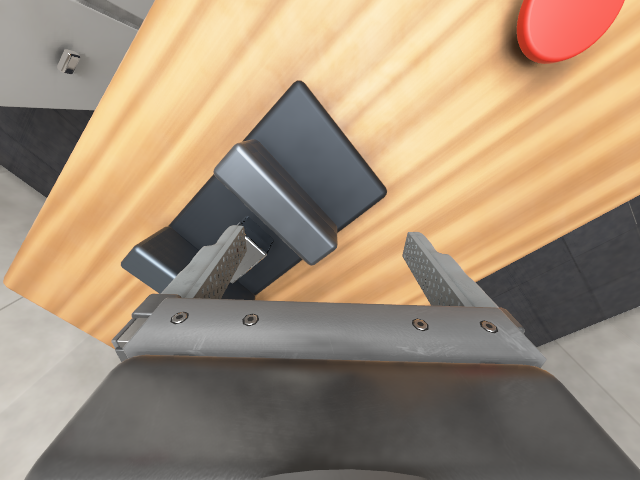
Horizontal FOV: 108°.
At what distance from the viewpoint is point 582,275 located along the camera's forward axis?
1.354m

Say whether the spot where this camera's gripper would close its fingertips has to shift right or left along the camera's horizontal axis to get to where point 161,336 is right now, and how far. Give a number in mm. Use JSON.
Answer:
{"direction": "left", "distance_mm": 46}

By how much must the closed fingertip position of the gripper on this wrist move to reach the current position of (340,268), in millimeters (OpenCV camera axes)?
(32, 49, 244)

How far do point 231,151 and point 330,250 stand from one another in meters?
0.156

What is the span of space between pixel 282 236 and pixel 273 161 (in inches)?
3.69

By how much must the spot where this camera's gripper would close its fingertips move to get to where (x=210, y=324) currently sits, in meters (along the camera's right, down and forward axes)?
(-0.035, 0.023, -0.097)

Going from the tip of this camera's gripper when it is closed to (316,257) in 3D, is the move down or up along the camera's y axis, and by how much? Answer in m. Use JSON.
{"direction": "down", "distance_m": 0.021}

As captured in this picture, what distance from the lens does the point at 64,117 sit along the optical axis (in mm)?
1116

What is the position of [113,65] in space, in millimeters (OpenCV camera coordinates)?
(-646, -546, 732)

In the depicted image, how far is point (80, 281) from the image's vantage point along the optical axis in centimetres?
45.4

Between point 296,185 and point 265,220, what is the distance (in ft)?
0.212

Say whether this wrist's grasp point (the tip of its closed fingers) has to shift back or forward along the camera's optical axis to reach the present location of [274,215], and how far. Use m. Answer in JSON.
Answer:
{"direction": "forward", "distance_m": 0.108}

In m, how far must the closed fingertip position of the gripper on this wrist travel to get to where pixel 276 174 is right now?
0.140

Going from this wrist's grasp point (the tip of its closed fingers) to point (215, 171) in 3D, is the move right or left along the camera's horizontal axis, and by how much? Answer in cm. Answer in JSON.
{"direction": "left", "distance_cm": 11.7}

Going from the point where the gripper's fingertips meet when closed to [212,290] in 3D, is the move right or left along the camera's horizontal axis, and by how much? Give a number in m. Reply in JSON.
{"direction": "left", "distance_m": 0.056}

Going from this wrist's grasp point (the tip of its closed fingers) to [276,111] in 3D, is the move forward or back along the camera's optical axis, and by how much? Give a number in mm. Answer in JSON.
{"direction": "forward", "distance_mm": 120}

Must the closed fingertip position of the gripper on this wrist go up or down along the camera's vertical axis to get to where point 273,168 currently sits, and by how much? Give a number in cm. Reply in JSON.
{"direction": "up", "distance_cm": 8.4}

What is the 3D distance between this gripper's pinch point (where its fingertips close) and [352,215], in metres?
0.184

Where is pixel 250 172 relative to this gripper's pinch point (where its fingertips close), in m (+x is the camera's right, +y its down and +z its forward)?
(-0.079, -0.073, 0.087)

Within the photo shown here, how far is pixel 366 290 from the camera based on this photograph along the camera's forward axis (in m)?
0.427
